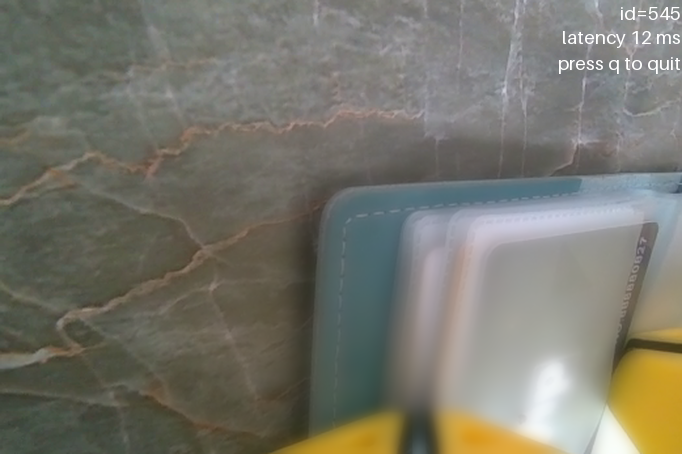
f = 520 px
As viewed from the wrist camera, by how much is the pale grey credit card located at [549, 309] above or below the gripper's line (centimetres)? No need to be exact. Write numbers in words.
two centimetres up
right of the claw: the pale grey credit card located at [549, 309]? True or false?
true
